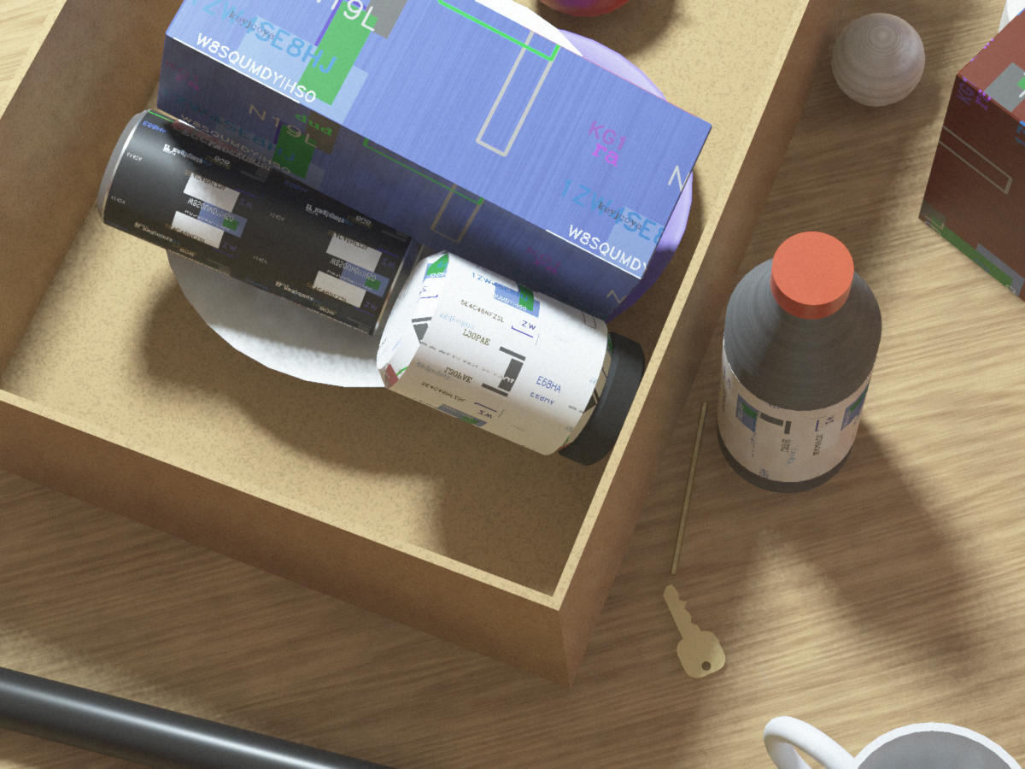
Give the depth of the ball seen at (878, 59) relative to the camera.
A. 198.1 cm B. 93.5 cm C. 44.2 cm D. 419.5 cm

B

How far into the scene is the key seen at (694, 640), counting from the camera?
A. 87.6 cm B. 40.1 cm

A

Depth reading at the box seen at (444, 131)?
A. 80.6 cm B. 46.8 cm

A

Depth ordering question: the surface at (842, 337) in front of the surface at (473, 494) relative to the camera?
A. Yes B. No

A

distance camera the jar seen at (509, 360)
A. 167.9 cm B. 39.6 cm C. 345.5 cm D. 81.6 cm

D

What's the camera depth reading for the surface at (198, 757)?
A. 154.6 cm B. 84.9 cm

B

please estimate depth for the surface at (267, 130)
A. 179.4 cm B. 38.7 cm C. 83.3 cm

C

